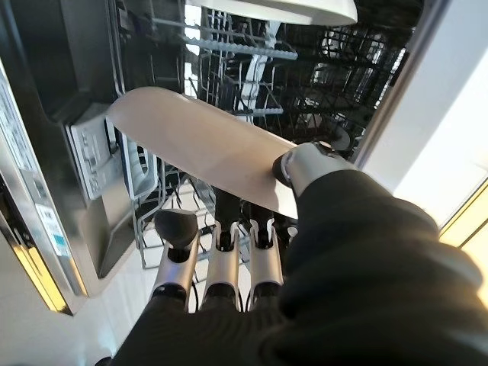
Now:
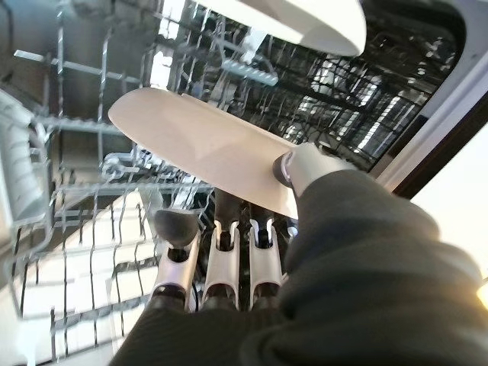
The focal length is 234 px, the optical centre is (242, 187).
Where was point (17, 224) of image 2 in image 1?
[135, 198]
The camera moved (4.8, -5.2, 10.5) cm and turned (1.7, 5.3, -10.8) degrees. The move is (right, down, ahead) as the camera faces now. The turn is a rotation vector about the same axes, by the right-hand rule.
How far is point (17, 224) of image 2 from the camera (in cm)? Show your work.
Same point in image 1: (135, 198)
Lens distortion: small
Corrected for the turn = (135, 198) rotated by (-1.7, -5.3, 10.8) degrees = (107, 182)
Disparity in x = 107 - 17 = 90 px
Pixels from centre = 107 - 242 = -135 px
Depth = (focal length * move right - pixels from centre * move ahead) / disparity = (234 * 4.8 - (-135) * 10.5) / 90 = (1123.2 - (-1417.5)) / 90 = 2540.7 / 90 = 28.2 cm
